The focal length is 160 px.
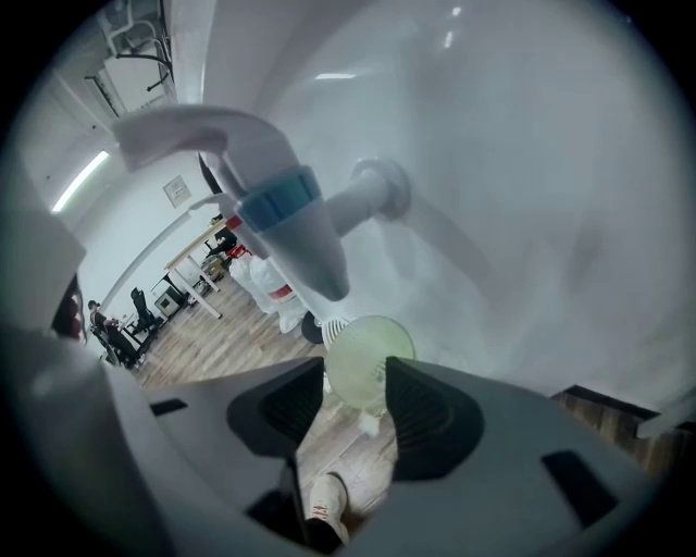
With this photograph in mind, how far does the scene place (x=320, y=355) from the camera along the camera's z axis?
0.761m

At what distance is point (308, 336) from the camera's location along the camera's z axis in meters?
0.861

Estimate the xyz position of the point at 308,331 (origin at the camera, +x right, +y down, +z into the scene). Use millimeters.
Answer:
(-252, 318, 889)

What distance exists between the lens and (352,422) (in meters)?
0.459

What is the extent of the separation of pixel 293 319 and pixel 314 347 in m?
0.284

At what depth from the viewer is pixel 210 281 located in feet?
6.650

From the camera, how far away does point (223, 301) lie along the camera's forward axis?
1.727 metres

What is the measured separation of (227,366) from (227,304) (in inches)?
38.61

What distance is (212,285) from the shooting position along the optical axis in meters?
2.066

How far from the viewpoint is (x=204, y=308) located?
6.006ft

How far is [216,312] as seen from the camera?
1.420 m

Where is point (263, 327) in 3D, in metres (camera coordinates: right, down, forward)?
(-0.648, 0.383, 1.079)

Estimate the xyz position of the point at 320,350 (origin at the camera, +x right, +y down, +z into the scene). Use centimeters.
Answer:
(-16.3, 38.3, 78.0)

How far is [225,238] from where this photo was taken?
2.934 metres

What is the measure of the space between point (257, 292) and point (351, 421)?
3.082 ft

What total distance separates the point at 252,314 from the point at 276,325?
396 mm

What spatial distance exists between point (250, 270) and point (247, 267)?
96 mm
